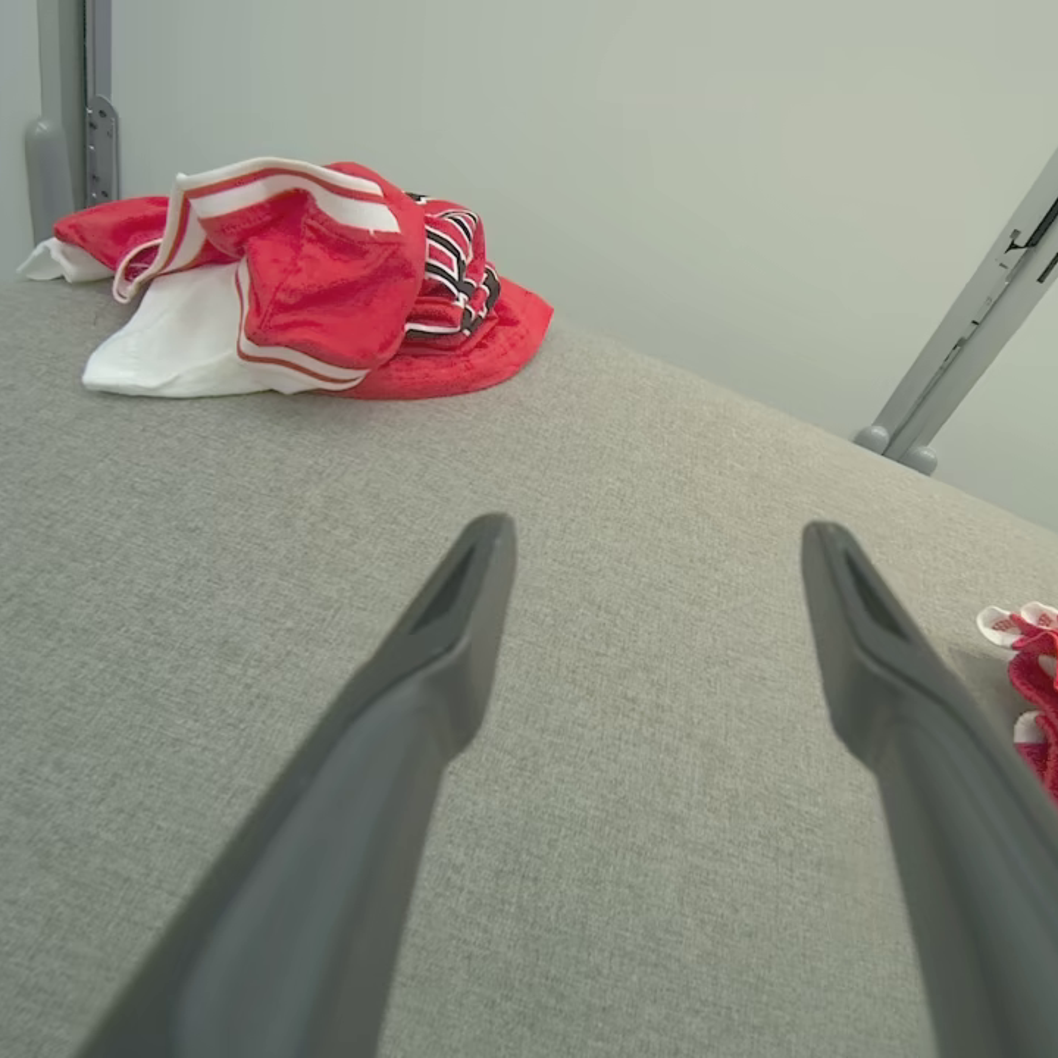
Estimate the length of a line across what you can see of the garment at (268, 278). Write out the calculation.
True span ≈ 23.9 cm
Edge pixels: (25, 275), (506, 281)
Apparent span = √((506 − 25)² + (281 − 275)²) = 481 px
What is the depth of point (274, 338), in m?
0.269
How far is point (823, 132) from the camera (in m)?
0.719
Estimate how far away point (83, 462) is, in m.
0.258
